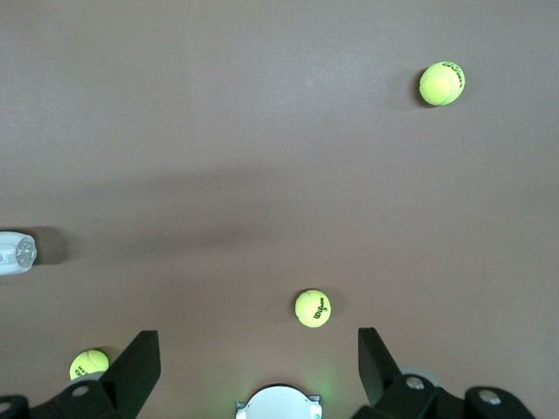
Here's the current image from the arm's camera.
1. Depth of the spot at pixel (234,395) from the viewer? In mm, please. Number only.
745
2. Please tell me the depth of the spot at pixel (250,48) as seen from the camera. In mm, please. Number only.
552
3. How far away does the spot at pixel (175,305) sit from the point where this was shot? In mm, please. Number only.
680
